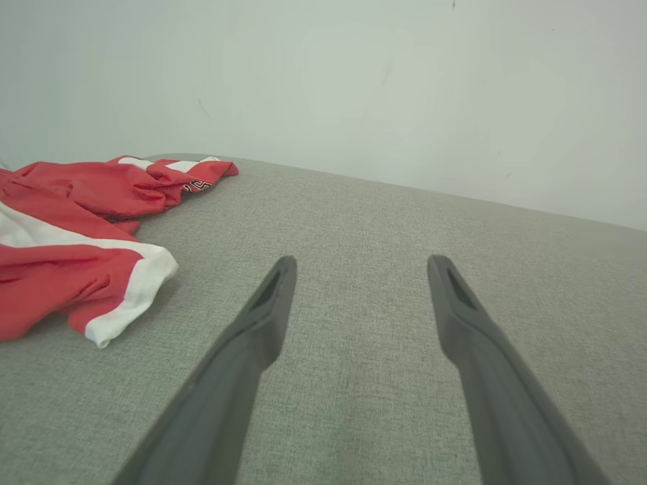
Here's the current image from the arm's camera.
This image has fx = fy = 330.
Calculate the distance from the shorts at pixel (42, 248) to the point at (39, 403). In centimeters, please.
9.3 cm
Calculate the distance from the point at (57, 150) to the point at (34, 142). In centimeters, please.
5.1 cm
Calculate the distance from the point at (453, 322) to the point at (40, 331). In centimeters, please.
24.8 cm
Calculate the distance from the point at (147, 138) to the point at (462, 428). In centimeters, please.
72.9 cm
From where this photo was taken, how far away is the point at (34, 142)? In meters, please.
0.720 m
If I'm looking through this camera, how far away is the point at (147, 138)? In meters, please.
0.676 m
